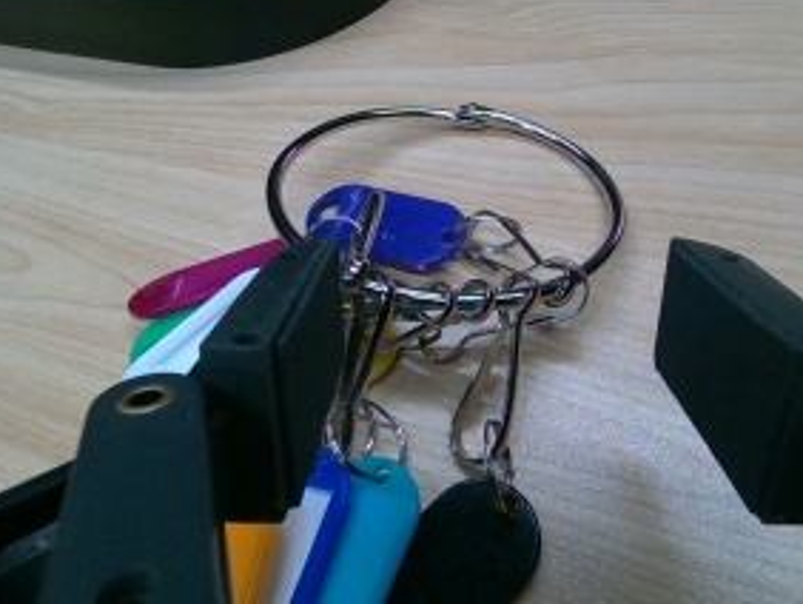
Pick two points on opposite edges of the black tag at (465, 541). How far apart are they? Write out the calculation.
Physical size ≈ 2.3 cm
Endpoints: (411, 541), (539, 541)
Apparent size = 539 − 411 = 128 px
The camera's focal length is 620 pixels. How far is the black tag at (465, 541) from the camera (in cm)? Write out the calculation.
Distance = focal length × physical size / apparent size = 620 × 2.3 / 128 = 11.1 cm
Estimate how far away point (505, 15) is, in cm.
22.9
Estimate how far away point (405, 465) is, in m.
0.12
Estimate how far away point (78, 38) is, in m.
0.24
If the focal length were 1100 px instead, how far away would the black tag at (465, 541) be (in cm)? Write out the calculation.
Distance = focal length × physical size / apparent size = 1100 × 2.3 / 128 = 19.8 cm
